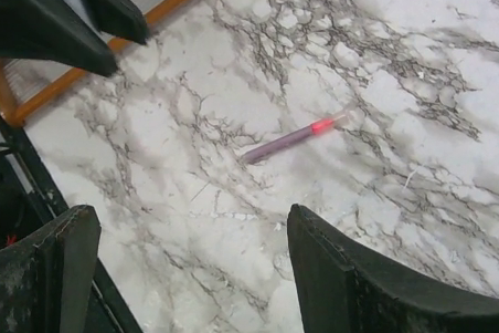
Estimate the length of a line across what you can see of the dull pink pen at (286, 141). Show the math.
Physical size: about 11.9 cm
Opposite edges: (244, 160), (345, 115)
Size in pixels = sqrt((345 - 244)^2 + (160 - 115)^2) = 111 px
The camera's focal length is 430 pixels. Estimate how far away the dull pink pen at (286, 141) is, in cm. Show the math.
Distance = focal length * physical size / size in pixels = 430 * 11.9 / 111 = 46.1 cm
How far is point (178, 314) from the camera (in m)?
0.440
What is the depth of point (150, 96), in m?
0.564
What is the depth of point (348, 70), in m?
0.489
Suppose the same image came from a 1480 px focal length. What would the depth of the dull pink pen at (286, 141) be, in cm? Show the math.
Distance = focal length * physical size / size in pixels = 1480 * 11.9 / 111 = 158.7 cm
